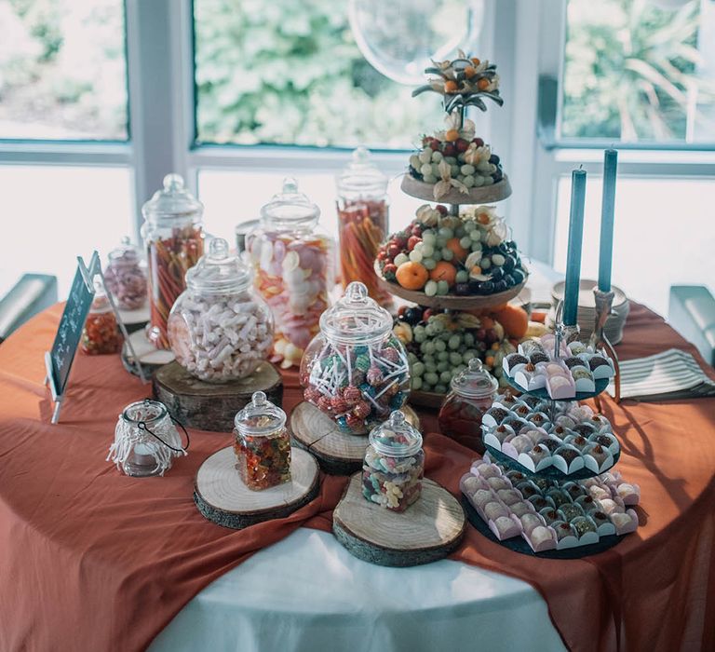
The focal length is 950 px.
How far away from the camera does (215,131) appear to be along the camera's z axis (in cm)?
500

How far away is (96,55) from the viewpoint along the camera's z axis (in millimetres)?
4266

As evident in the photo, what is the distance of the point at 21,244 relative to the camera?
4680mm

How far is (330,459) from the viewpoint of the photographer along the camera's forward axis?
1.77 meters

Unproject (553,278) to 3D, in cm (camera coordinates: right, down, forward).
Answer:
(60, -15, 290)

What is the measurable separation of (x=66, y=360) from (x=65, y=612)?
0.66 m

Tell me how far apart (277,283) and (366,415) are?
558 mm

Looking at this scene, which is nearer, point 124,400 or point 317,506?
point 317,506

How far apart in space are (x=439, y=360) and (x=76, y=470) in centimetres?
78

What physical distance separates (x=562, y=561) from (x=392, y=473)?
1.01 ft

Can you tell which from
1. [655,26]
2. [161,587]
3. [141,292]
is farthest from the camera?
[655,26]

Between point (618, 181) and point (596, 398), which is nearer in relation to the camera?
point (596, 398)

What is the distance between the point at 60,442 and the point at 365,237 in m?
0.94

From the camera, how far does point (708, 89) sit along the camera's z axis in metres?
4.09

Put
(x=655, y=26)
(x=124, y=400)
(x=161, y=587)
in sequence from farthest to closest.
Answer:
(x=655, y=26), (x=124, y=400), (x=161, y=587)

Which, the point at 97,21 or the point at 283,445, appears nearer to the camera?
the point at 283,445

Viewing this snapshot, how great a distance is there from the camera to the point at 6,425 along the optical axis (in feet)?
6.40

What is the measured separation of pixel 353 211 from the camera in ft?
7.97

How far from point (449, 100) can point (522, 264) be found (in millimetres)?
399

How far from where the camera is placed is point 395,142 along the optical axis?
469 cm

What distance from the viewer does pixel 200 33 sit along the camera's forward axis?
4.28 m

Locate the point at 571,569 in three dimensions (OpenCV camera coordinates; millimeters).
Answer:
(336, 382, 1489)

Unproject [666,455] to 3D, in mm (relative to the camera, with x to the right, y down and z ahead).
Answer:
(598, 252, 1838)
